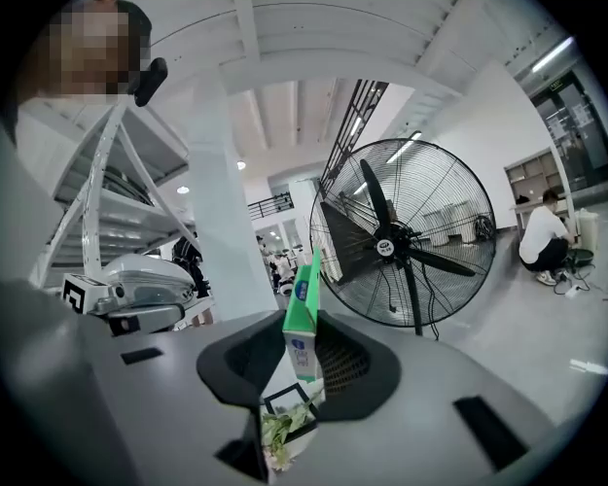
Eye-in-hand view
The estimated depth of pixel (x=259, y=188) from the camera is 5.84m.
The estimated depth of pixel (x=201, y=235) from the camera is 0.59m.
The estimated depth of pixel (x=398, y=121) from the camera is 1.87m.
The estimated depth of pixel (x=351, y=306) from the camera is 0.70m.
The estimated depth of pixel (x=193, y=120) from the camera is 0.61m.
